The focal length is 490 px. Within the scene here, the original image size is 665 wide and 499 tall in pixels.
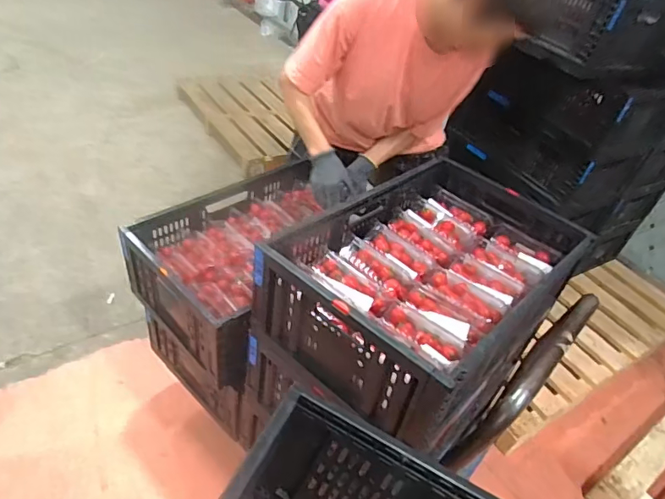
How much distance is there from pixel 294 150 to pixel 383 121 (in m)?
0.346

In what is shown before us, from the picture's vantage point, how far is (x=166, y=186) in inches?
98.31

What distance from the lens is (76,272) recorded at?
1.904 metres

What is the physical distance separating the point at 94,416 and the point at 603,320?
6.439ft

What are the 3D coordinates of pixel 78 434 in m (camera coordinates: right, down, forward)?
(-0.740, 0.538, 1.432)

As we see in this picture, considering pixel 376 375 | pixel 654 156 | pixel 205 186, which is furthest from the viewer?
pixel 205 186

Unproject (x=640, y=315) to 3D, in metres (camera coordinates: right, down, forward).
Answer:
(1.437, 0.310, 2.299)

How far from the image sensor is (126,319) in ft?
5.856

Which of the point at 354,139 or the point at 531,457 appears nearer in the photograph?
the point at 354,139

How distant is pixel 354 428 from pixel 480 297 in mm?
461

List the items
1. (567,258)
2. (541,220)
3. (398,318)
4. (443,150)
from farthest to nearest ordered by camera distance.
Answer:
1. (443,150)
2. (541,220)
3. (567,258)
4. (398,318)

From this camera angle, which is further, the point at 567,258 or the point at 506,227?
the point at 506,227

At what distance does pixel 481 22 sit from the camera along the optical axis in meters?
1.028

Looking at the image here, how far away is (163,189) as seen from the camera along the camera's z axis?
2.475 meters

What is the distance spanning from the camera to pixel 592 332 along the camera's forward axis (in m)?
2.011

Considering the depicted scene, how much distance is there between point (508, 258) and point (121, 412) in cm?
121.3

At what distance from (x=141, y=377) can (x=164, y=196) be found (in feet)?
3.617

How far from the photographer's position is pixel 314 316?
2.766 ft

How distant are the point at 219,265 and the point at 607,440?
5.229ft

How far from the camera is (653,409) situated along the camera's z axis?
203.4cm

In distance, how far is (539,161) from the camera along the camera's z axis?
1.729 metres

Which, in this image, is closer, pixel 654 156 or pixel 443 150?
pixel 443 150

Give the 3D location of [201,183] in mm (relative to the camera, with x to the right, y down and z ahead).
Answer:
(-668, -339, 2514)
